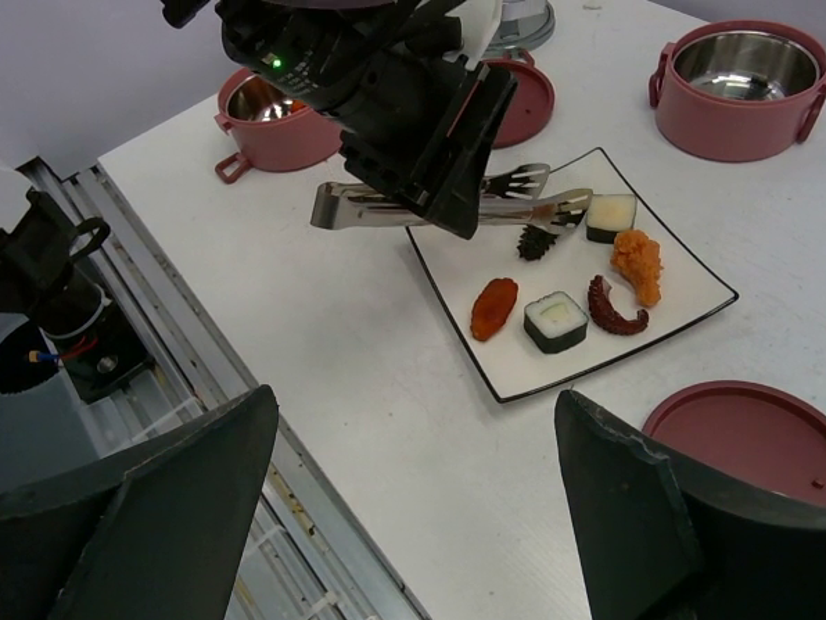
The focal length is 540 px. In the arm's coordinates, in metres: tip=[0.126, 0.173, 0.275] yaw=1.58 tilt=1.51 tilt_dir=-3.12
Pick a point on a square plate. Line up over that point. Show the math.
Square plate: at (459, 267)
Spot straight below the gripper: (483, 592)
Gap right in the picture ≈ -0.009 m
Gap up in the picture ≈ 0.274 m
Picture right, in the arm's axes = (cos(yaw), sin(yaw)) = (cos(1.58), sin(1.58)) = (-0.009, 1.000)
Picture up, in the arm's axes = (-sin(yaw), cos(yaw)) = (-1.000, -0.009)
Move = gap right · picture right + gap up · picture up = -0.009 · (-0.009, 1.000) + 0.274 · (-1.000, -0.009) = (-0.274, -0.011) m
Goal = tip + move = (0.126, 0.173) + (-0.274, -0.011) = (-0.148, 0.162) m
Length of the move = √((-0.274)² + (-0.011)²) = 0.274 m
Already lined up (within 0.02 m)? 0.274 ≥ 0.02, so no
